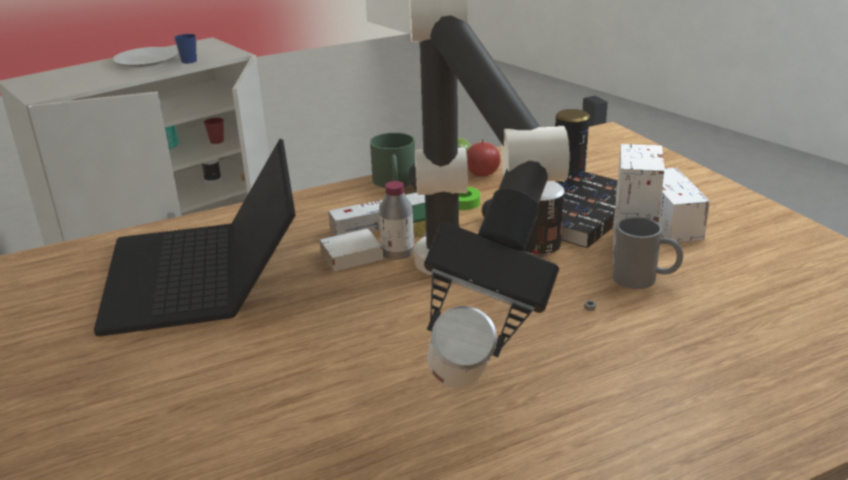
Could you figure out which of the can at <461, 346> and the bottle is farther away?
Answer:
bottle
